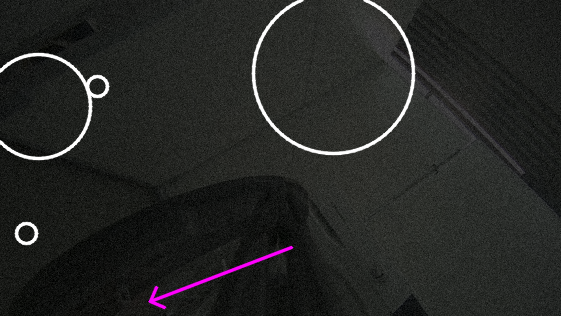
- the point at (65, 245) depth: 63.8 centimeters
